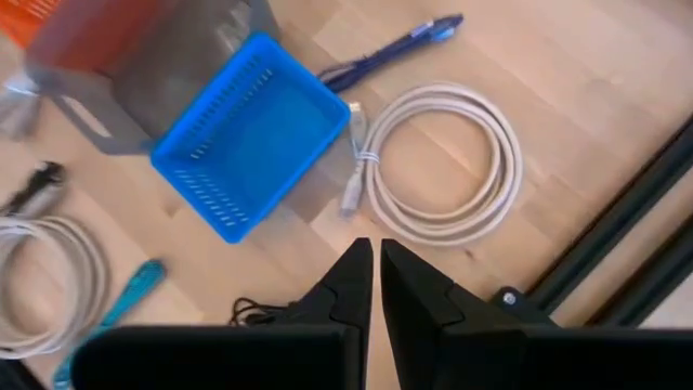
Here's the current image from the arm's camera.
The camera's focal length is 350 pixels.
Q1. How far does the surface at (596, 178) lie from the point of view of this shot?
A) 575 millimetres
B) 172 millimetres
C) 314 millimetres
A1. C

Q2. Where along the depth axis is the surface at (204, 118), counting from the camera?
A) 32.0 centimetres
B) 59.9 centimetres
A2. A

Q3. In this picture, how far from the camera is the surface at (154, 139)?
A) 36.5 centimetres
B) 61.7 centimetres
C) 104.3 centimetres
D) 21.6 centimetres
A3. A

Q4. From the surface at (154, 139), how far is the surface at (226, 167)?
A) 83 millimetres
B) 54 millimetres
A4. A

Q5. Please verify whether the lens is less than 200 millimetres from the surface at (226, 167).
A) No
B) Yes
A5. A

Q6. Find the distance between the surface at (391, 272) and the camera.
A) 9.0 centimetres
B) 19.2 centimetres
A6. A

